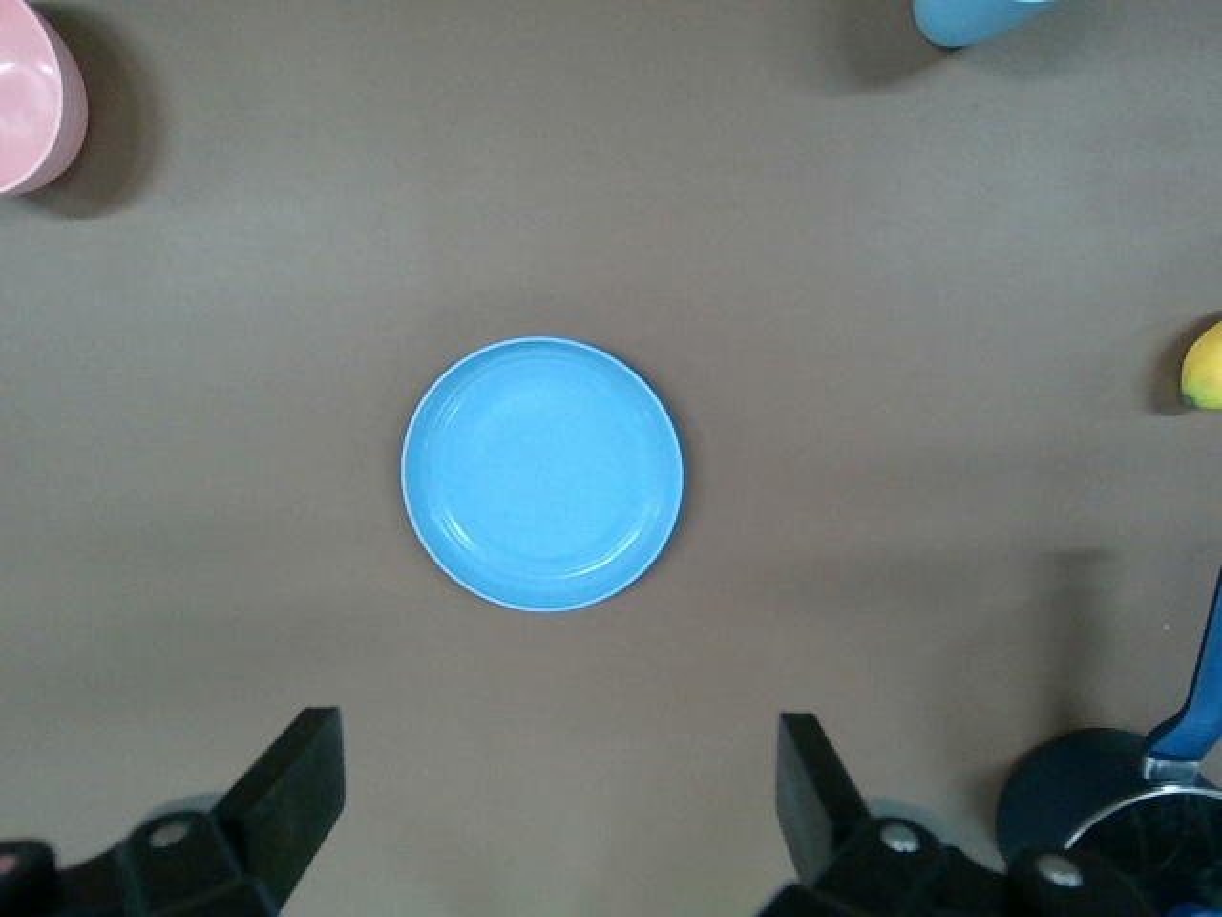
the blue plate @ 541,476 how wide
About 20.3 cm.

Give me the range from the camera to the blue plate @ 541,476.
Its depth is about 54.4 cm.

